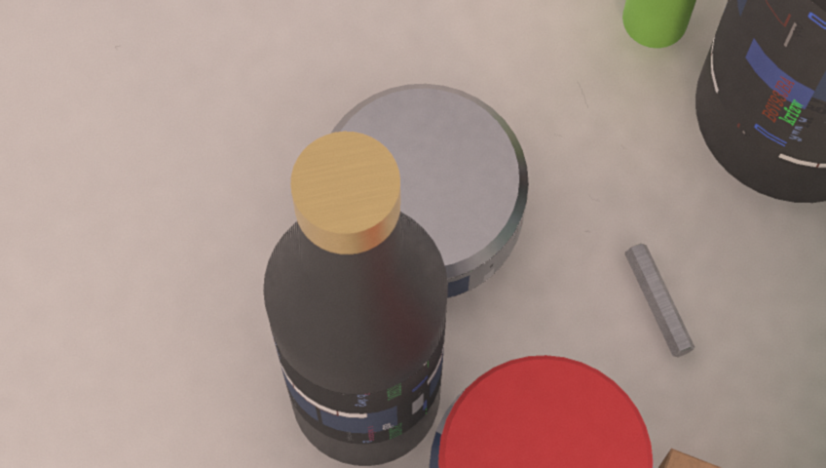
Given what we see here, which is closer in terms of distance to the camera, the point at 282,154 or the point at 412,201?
the point at 412,201

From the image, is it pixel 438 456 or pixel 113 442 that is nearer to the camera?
pixel 438 456

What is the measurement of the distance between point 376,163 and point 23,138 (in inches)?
11.69

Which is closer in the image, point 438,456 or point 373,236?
point 373,236

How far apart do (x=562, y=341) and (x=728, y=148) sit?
10.5cm

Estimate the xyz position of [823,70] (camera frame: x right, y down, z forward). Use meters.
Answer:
(0.145, -0.058, 0.593)

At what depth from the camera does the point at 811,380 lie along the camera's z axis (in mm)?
678

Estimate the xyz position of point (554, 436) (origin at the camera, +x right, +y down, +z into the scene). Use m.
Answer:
(0.046, 0.066, 0.551)

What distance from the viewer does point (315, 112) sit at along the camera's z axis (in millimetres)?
717

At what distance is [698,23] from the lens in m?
0.732

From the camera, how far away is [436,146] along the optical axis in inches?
26.55

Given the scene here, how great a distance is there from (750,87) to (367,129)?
15.2 centimetres

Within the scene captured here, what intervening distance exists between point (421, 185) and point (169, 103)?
0.124 meters

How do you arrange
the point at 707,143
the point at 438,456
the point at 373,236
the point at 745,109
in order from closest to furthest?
1. the point at 373,236
2. the point at 438,456
3. the point at 745,109
4. the point at 707,143

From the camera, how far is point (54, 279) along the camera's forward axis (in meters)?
0.692

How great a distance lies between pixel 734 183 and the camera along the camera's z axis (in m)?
0.707

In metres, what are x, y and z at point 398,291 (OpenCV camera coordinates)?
(-0.004, 0.017, 0.512)

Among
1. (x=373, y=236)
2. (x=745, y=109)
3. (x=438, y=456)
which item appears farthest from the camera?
(x=745, y=109)

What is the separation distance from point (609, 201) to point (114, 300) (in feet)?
0.686

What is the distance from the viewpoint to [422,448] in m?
0.669

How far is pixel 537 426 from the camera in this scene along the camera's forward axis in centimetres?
55.2

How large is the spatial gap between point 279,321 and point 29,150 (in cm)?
22.2

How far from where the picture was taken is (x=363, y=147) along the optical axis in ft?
1.516
